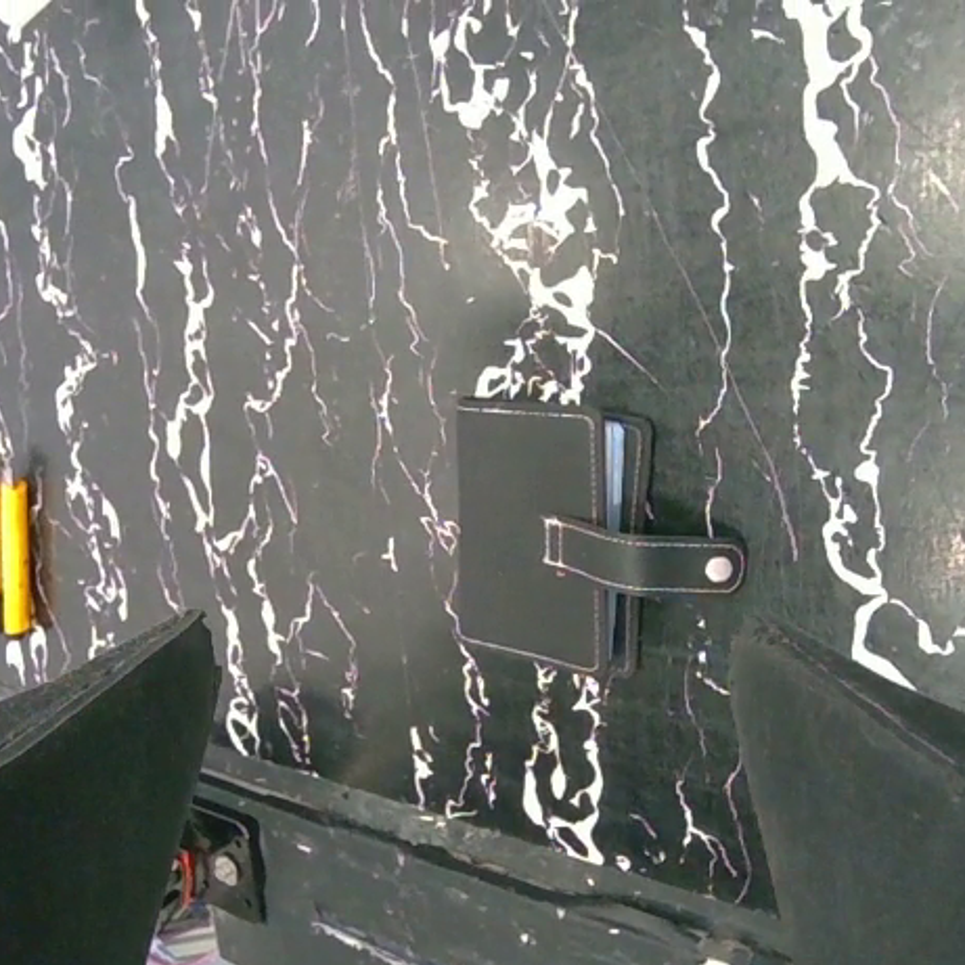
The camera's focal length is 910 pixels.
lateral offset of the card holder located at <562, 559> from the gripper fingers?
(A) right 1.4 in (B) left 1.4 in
(A) right 1.4 in
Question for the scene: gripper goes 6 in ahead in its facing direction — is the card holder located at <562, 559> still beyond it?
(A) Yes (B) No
(B) No
